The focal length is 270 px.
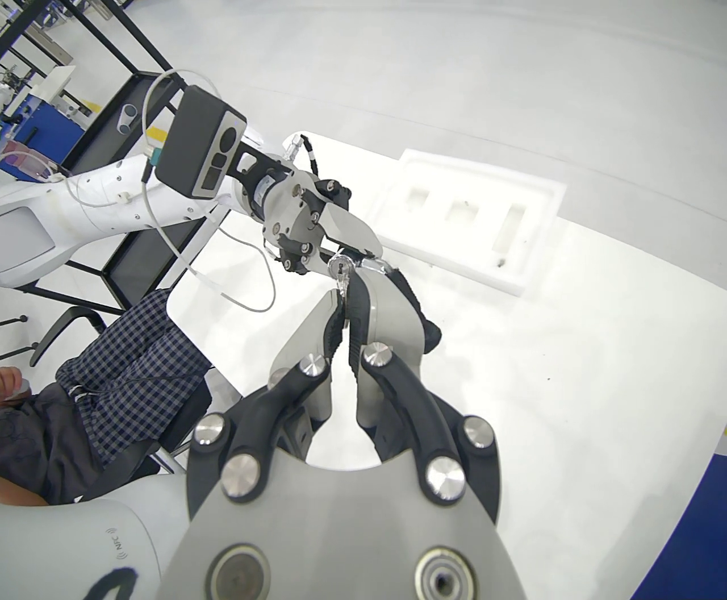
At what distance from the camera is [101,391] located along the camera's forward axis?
2.271ft

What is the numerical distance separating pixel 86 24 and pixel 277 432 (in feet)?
4.702

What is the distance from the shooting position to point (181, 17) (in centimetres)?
320.8

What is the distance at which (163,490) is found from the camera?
1.183ft

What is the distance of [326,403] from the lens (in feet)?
0.282

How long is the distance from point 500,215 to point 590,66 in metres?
1.530

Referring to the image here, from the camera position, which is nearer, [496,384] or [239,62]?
[496,384]

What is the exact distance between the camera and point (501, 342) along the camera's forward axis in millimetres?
435

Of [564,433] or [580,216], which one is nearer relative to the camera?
[564,433]

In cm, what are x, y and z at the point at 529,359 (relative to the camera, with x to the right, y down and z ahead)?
(27.8, 11.5, 41.5)

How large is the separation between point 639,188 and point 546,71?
78.5 cm

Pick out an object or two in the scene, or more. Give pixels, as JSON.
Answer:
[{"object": "key", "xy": [341, 281]}]

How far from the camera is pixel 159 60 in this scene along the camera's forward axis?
28.39 inches

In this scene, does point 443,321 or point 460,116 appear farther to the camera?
point 460,116

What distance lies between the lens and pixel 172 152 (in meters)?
0.180

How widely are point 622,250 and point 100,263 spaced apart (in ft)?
9.108

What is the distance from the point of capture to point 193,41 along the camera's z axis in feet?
9.142

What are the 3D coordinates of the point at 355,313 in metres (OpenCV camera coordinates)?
(0.000, 0.011, 0.115)
